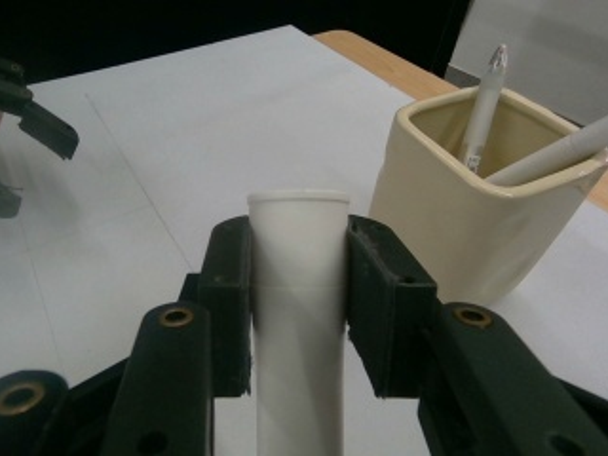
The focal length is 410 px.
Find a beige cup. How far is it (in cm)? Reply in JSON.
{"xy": [479, 228], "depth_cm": 18.5}
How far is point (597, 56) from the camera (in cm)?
129.1
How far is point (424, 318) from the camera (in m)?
0.071
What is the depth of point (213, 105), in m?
0.425
